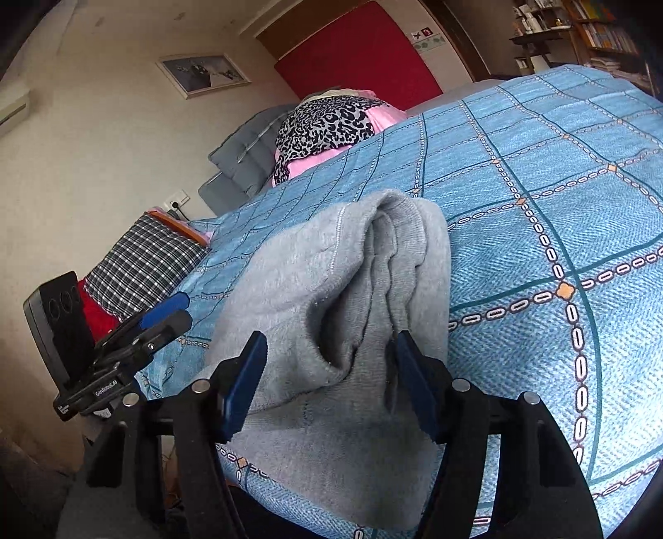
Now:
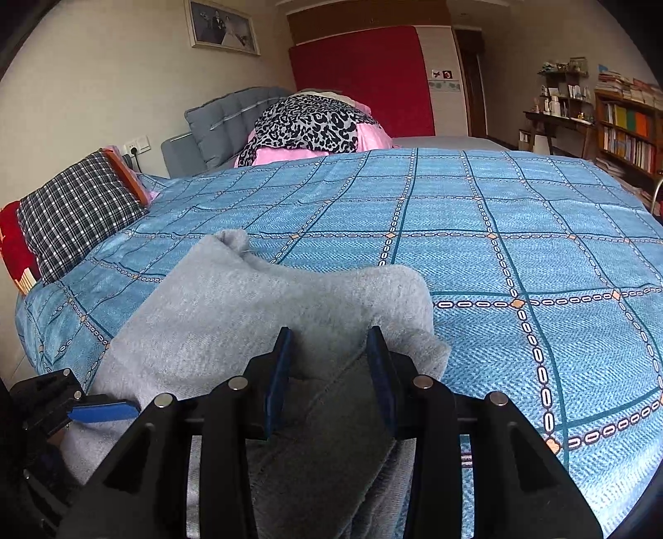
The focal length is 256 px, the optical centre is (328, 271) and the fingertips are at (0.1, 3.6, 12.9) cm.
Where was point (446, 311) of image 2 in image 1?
[464, 224]
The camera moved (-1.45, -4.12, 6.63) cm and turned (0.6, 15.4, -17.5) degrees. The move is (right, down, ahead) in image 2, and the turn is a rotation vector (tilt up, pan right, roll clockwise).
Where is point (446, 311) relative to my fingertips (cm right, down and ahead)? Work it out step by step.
In image 1: (464, 224)
Lens distortion: too large to triangulate
Depth ~ 17.9 cm
Right of the camera ~ 9.0 cm
Down from the camera ~ 3.1 cm
From the fingertips = (right, down, depth) - fingertips = (9.0, 3.1, 17.9) - (0.1, 3.6, 12.9) = (8.9, -0.5, 5.0) cm
Would closing now pinch that exact spot? no
